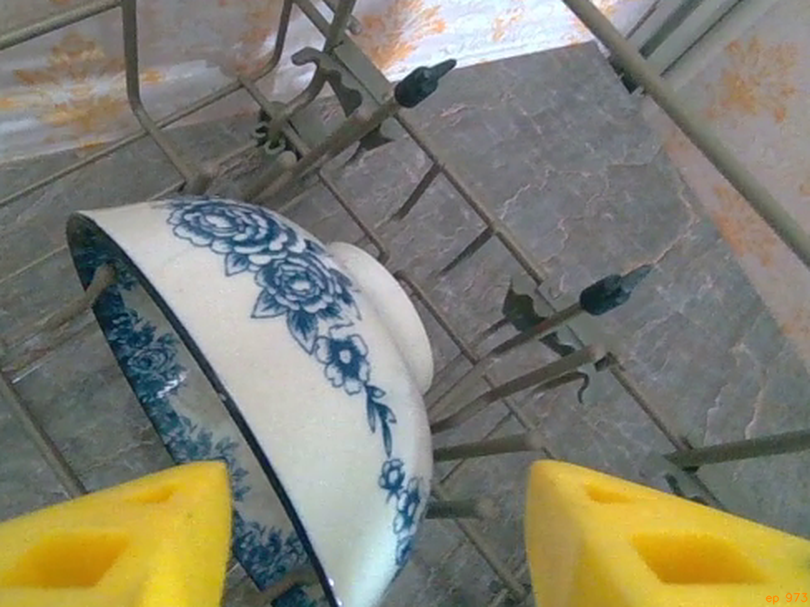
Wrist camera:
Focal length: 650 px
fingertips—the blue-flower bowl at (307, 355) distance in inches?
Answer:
Approximately 1.1 in.
